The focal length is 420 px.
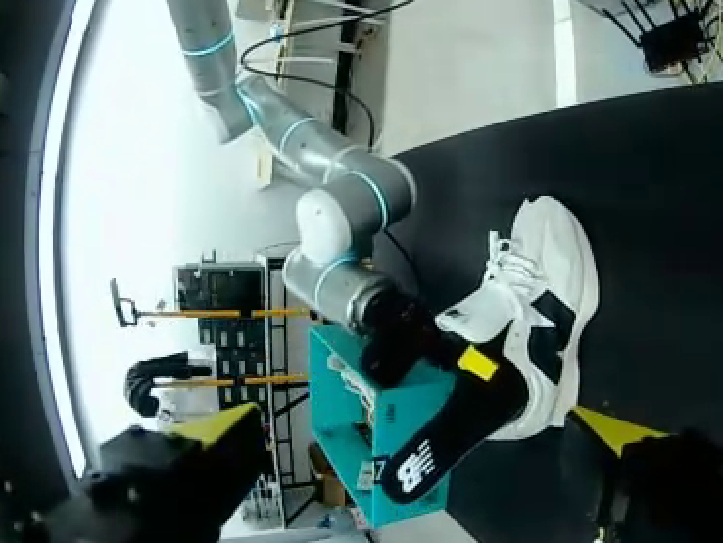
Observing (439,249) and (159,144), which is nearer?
(439,249)

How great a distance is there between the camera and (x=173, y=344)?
3166 mm

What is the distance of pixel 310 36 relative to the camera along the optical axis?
10.692 ft

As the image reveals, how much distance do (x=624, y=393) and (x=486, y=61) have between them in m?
1.78

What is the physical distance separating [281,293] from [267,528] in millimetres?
2133

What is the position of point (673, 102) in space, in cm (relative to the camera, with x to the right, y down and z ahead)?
(30.6, -17.1, 30.0)

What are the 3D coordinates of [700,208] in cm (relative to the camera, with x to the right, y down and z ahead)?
(31.2, -5.8, 28.5)

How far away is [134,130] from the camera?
9.309 ft

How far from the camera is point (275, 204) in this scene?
336.2cm

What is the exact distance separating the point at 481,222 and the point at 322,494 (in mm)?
3541

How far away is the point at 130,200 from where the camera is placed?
2.90 meters

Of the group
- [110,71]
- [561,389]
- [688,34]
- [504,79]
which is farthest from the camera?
[110,71]

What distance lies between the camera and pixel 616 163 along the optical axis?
1.238ft

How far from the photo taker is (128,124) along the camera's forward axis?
2.81 m

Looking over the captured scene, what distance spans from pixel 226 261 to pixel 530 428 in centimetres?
312.5

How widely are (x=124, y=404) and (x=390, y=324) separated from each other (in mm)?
3525

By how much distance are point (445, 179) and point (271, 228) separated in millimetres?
2823

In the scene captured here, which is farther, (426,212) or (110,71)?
(110,71)

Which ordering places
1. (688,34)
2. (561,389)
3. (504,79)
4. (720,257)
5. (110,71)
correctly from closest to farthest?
(720,257), (561,389), (688,34), (504,79), (110,71)

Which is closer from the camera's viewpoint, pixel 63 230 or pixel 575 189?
pixel 575 189

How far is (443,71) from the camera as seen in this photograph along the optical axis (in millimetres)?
2056

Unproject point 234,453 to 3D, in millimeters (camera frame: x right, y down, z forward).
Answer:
(-33, 46, 94)

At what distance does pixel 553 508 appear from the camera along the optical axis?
1.477 feet
